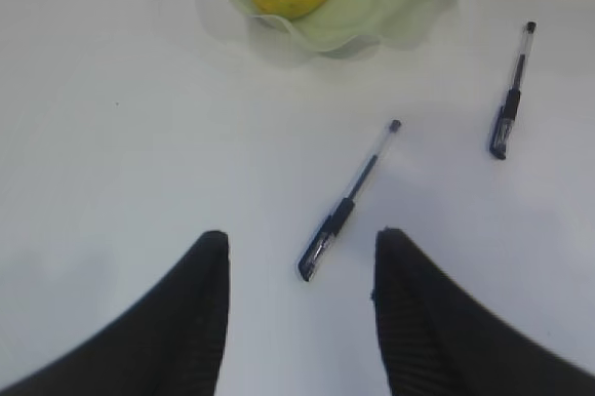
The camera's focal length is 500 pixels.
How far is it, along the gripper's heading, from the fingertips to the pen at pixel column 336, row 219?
224 mm or so.
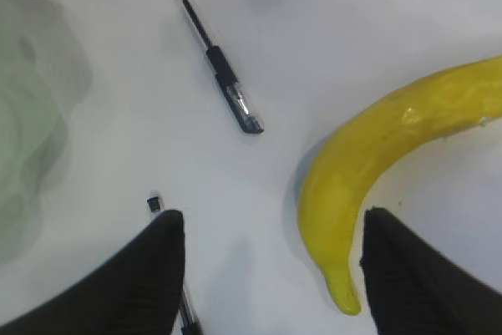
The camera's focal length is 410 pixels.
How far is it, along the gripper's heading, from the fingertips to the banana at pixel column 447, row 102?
108 mm or so.
